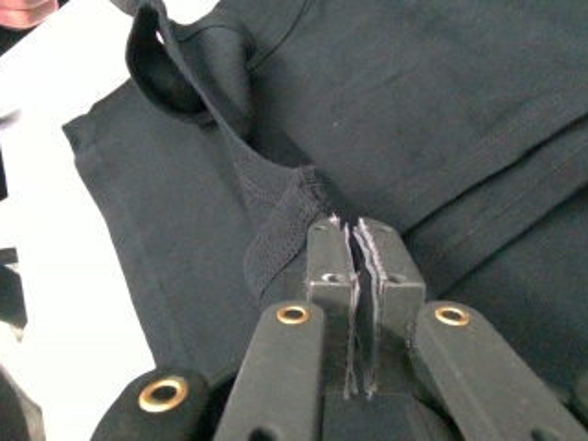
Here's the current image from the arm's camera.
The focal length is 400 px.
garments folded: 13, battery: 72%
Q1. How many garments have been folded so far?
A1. 13 garments have been folded.

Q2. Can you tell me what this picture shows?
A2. A dark gripper with brass-coloured rings at its joints is reaching over dark, stitched fabric that lies on a white surface.

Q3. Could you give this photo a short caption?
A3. Gripper over dark fabric

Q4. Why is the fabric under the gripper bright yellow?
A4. The fabric isn't yellow; it's a dark, blackish grey.

Q5. How far back from the lens is point (8, 414)? Round it.
A5. 10 in

